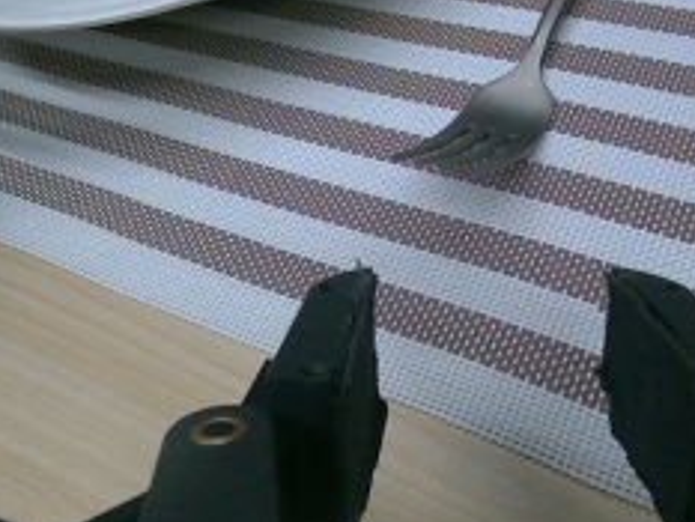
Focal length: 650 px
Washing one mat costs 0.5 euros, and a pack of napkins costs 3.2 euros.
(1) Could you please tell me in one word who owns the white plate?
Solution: Unknown
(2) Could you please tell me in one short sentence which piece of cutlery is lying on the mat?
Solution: A fork is lying on the mat.
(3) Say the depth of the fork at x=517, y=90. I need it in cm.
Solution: 17.4 centimetres
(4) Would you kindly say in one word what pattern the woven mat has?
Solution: Striped
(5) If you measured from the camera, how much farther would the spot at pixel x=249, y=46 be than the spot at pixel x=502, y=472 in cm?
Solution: 9.2 centimetres
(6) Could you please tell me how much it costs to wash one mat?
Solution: 0.5 euros
